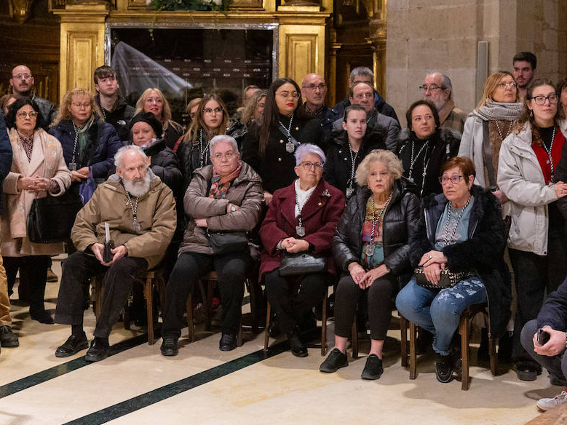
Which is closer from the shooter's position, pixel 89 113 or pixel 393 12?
pixel 89 113

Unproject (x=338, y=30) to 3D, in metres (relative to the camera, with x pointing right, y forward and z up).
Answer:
(0.67, 11.76, 2.18)

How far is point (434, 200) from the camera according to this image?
5.68 m

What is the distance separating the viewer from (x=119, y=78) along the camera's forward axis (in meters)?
11.4

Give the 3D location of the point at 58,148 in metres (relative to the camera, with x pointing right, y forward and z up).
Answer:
(-1.52, 6.68, 0.43)

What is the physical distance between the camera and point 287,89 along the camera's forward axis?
663 centimetres

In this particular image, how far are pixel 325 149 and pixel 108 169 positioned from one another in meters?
1.52

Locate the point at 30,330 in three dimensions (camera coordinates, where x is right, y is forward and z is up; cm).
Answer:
(-167, 659, -78)

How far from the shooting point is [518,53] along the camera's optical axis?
7707 millimetres

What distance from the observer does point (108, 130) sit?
6996 millimetres

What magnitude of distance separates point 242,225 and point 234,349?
0.77 meters

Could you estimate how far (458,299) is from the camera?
5.32m

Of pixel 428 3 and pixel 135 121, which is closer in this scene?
pixel 135 121

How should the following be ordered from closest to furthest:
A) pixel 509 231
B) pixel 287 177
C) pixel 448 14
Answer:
pixel 509 231 < pixel 287 177 < pixel 448 14

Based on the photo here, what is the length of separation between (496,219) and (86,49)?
721cm

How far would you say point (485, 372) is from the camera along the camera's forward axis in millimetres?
5645

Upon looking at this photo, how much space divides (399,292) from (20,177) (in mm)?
2613

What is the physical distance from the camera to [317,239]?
596 cm

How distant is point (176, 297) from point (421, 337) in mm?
1531

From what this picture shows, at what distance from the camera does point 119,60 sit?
11.4 metres

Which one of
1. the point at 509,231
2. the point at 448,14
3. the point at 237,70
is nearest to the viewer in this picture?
the point at 509,231

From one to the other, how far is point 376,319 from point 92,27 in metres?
7.02

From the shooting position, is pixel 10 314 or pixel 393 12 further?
pixel 393 12
